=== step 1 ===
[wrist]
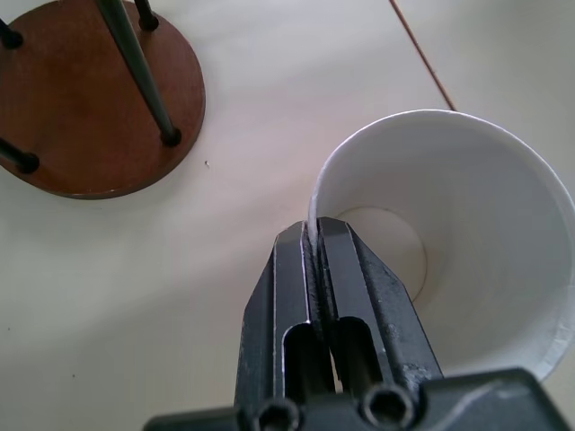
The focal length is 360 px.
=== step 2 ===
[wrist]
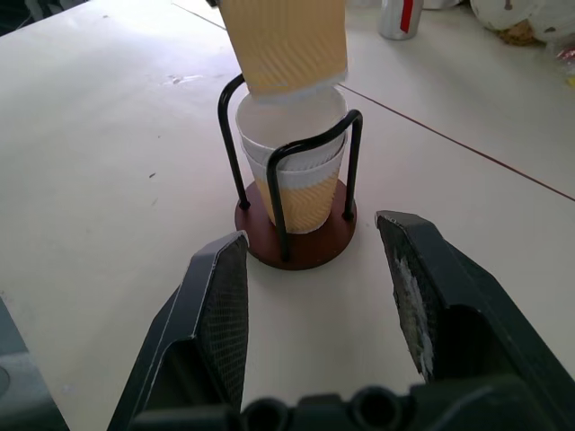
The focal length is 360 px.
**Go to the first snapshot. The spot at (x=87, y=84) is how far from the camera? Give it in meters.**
0.163 meters

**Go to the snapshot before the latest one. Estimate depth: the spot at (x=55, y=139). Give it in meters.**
0.155 meters

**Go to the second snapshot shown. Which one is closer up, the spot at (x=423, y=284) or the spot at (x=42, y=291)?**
the spot at (x=423, y=284)

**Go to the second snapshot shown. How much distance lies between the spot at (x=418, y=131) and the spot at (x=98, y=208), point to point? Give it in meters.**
0.313 meters

